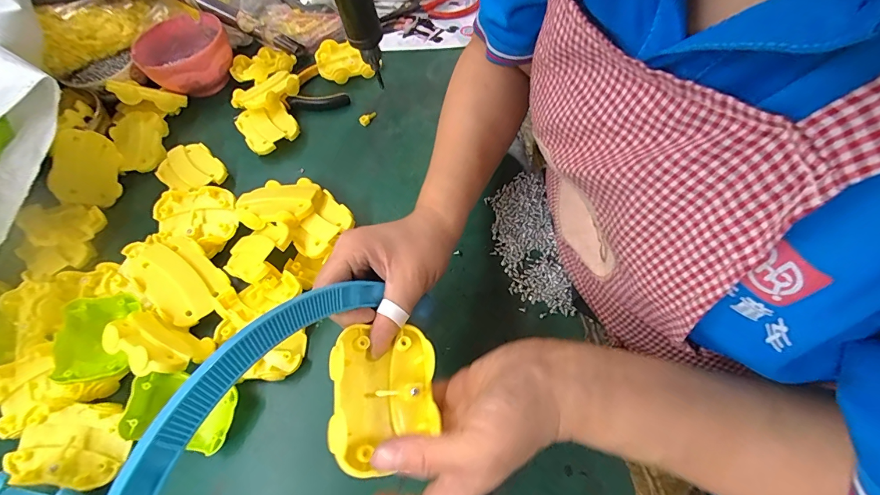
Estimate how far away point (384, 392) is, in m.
0.23
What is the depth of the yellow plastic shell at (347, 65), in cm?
55.0
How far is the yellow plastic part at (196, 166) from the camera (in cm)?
47.2
